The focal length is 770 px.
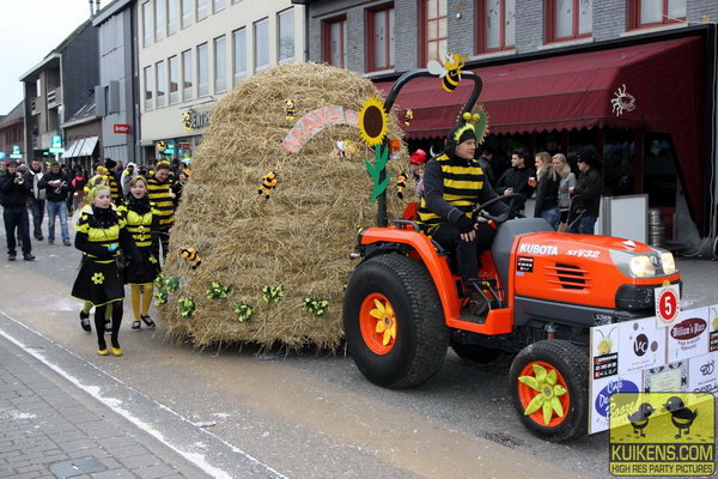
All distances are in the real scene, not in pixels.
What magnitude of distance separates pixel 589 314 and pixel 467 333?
3.58 ft

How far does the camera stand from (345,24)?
67.3 feet

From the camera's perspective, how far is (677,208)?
13469 millimetres

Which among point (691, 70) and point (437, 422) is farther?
point (691, 70)

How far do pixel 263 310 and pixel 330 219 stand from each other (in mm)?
1004

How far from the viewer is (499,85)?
14.1 metres

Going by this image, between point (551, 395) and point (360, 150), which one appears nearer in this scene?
point (551, 395)

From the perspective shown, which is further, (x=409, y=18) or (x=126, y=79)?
(x=126, y=79)

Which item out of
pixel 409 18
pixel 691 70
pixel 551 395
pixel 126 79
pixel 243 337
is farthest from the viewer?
pixel 126 79

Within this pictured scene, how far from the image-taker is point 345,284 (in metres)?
6.88

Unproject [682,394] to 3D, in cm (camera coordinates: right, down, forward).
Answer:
(201, 96, 477)

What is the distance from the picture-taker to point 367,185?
7.15 meters

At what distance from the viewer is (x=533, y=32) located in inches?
592

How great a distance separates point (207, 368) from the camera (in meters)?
6.67

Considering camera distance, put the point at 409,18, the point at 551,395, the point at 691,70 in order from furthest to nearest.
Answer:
the point at 409,18, the point at 691,70, the point at 551,395

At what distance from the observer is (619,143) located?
13.8 m

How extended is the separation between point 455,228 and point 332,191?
1693mm

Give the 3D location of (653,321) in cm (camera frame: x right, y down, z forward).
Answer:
(173, 48, 452)

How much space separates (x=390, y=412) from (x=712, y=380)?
83.4 inches

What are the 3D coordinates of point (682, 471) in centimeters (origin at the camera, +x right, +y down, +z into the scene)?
(182, 130, 433)

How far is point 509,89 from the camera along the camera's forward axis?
1374cm

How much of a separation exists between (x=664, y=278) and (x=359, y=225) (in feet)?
9.91

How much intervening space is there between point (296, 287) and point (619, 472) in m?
3.32
